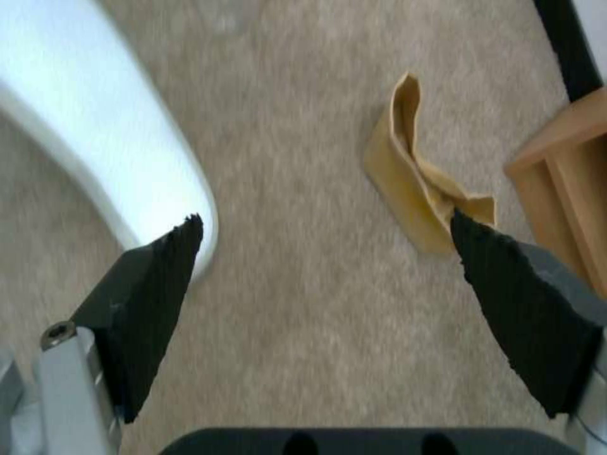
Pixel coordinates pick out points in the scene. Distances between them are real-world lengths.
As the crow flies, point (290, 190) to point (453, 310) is 25.2 centimetres.
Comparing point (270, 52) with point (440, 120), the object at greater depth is point (440, 120).
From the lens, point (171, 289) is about 9.9 centimetres away.
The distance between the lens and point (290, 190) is 33.2 centimetres.
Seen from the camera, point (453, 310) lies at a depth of 40.6 centimetres.
